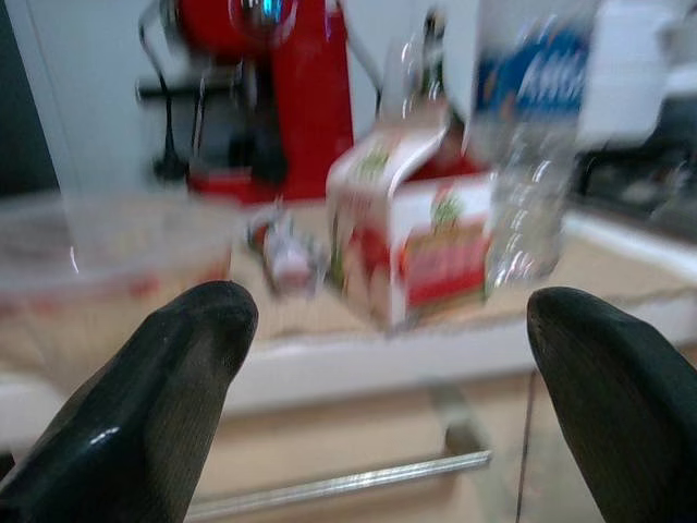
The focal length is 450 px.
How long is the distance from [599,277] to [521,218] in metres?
0.07

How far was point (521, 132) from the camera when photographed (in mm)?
256

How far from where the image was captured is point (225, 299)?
0.09 meters

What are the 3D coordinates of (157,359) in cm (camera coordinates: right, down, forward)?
(-2.8, 1.4, 6.5)

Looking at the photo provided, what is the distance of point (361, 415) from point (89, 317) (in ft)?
0.52

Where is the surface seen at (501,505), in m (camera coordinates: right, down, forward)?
(0.115, 0.181, 0.336)

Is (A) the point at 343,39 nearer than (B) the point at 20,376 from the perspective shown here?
No

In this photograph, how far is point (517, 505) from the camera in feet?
1.12

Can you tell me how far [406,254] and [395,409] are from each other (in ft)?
0.35

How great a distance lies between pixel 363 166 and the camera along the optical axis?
0.709 feet

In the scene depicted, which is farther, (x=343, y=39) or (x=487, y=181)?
(x=343, y=39)

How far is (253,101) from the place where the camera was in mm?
586

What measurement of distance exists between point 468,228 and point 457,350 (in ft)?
0.23

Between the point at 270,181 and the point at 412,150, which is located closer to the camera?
the point at 412,150

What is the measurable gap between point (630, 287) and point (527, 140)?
113mm

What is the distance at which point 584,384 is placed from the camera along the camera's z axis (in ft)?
0.26

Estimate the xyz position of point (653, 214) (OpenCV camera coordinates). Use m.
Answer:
(0.254, -0.044, 0.369)

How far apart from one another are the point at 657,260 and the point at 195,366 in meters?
0.34

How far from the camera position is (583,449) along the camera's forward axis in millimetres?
79

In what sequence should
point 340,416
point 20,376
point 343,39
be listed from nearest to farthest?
point 20,376, point 340,416, point 343,39

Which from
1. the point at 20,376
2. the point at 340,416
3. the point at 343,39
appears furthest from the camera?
the point at 343,39

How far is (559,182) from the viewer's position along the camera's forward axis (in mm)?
275

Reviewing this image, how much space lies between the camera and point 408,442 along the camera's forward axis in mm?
288
